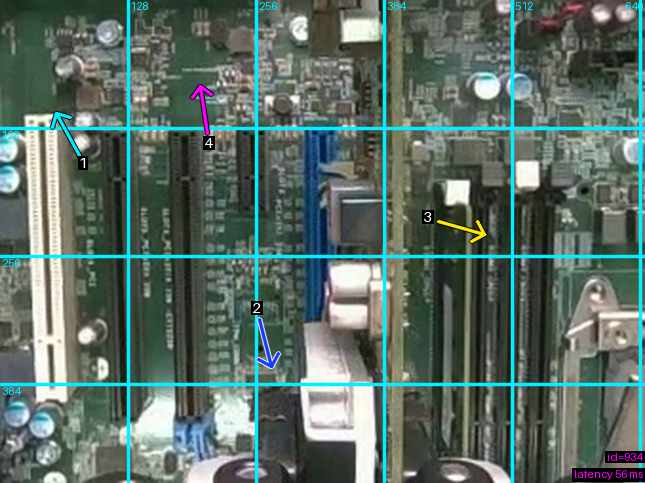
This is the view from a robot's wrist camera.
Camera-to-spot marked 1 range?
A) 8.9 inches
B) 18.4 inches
A)
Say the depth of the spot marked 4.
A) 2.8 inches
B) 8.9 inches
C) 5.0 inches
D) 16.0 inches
B)
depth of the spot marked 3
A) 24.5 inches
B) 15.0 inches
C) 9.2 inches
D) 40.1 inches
C)
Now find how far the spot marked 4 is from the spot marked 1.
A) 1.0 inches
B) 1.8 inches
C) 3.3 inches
B)
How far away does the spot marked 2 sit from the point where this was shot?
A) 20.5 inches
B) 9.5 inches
B)
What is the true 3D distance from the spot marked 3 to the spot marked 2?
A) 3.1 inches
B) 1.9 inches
A)
